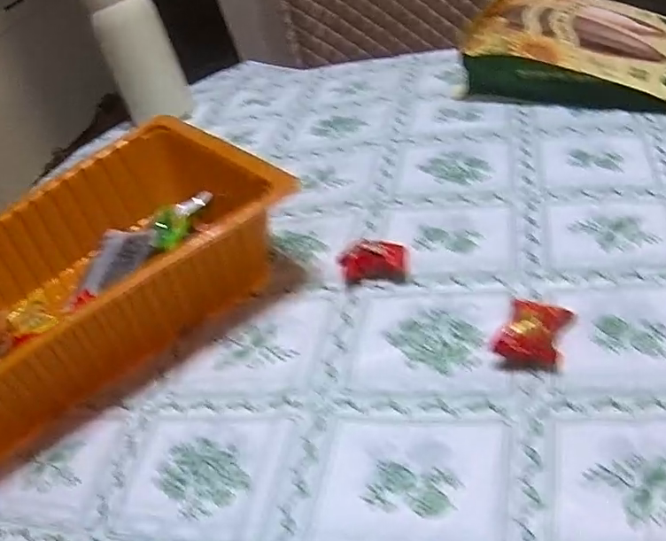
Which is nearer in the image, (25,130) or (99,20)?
(99,20)

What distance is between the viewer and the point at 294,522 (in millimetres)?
265

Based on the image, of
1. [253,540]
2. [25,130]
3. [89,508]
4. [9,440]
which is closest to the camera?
[253,540]

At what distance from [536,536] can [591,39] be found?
433mm

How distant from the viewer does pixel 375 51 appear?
123.7 cm

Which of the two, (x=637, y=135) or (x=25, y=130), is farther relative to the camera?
(x=25, y=130)

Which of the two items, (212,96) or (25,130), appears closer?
(212,96)

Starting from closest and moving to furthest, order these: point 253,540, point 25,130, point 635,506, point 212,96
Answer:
1. point 635,506
2. point 253,540
3. point 212,96
4. point 25,130

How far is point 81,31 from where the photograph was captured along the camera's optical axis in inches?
111.69

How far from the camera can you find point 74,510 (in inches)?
11.75

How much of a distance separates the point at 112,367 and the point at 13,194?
2339 millimetres

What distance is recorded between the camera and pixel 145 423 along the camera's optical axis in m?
0.34

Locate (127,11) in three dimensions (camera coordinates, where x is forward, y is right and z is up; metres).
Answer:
(0.610, -0.195, 0.269)

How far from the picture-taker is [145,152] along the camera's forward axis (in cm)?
50.4

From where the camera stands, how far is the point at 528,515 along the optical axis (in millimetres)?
243

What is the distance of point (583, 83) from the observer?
1.599ft

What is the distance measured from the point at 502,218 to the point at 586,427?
0.17 m

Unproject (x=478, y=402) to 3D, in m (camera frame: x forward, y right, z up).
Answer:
(0.295, 0.067, -0.059)

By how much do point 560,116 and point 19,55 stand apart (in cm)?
255.9

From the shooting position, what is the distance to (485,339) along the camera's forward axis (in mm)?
325

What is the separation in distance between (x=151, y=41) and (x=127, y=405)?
17.06 inches

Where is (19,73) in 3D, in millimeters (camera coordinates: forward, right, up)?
(2443, -1248, 875)

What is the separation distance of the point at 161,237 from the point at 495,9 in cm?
37.2
